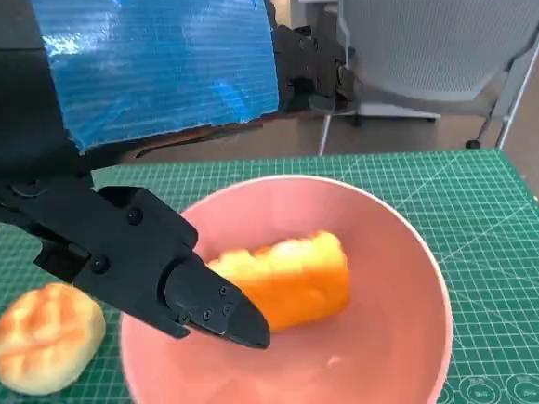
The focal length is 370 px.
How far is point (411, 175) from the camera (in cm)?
42.9
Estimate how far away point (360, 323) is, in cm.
28.5
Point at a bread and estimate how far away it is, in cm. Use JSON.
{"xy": [282, 280], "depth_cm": 24.5}
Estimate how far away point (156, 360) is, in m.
0.218
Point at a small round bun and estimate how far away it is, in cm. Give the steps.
Location: (45, 336)
Edge pixels: (5, 311), (84, 368)
Size in pixels = sqrt((84 - 5)^2 + (368 - 311)^2) = 97 px
Physical size: about 7.6 cm
Depth = focal length * physical size / size in pixels = 370 * 7.6 / 97 = 29.0 cm
